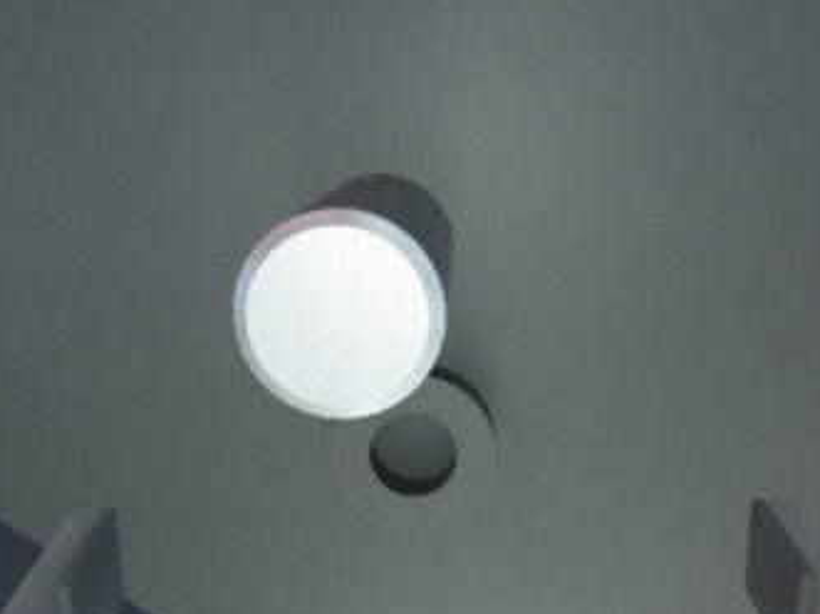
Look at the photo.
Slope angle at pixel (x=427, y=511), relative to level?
0 deg.
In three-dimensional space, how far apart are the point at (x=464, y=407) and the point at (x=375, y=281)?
13 centimeters.
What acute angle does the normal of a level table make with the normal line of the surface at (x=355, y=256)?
0 deg.
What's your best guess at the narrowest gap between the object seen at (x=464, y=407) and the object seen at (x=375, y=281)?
2 centimeters.
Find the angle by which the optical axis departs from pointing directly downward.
11 deg.
